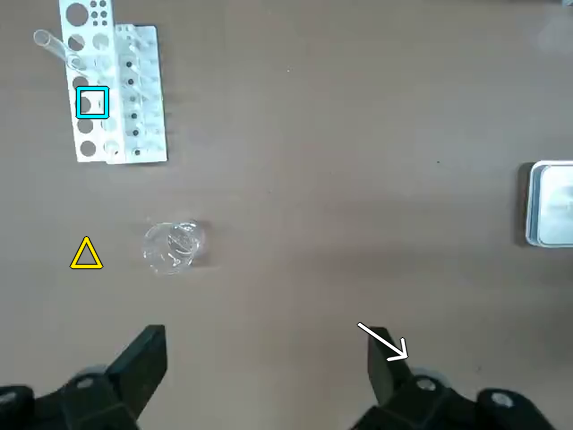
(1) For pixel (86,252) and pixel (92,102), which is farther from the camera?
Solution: Pixel (86,252).
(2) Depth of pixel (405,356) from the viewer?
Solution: Approximately 25.3 inches.
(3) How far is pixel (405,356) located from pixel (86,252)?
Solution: Approximately 23.8 inches.
